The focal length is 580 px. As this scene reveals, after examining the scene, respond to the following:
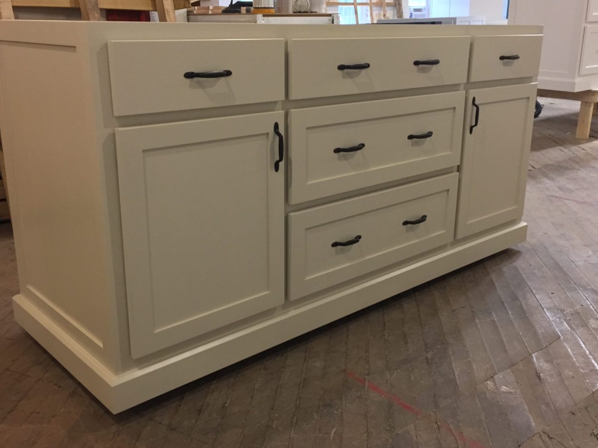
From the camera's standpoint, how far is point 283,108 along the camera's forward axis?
139 cm

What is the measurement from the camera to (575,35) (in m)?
4.01

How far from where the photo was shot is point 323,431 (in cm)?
127

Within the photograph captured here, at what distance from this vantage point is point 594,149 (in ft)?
13.3

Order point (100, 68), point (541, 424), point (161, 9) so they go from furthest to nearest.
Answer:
1. point (161, 9)
2. point (541, 424)
3. point (100, 68)

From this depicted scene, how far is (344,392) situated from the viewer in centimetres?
141

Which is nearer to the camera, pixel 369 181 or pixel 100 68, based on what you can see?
pixel 100 68

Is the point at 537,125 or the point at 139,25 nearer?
the point at 139,25

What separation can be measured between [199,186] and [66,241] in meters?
0.35

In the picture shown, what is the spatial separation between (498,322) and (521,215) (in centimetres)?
67

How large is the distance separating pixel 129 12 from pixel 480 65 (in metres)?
1.94

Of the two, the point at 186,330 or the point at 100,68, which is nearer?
the point at 100,68

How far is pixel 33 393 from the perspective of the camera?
1.40 metres

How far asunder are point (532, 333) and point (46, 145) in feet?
4.59

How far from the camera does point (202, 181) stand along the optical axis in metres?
1.26

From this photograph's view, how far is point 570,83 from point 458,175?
272 centimetres

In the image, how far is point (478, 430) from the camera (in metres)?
1.28

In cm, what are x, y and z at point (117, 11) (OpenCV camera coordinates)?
(-93, -109, 294)

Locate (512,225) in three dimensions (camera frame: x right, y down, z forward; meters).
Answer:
(0.83, 0.00, 2.26)

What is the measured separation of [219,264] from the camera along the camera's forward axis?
1.35 meters

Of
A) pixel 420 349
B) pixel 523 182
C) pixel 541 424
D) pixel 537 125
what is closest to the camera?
pixel 541 424

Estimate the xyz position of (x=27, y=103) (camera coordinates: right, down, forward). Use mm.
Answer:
(-625, -279, 1332)

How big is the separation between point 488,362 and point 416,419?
0.34 meters
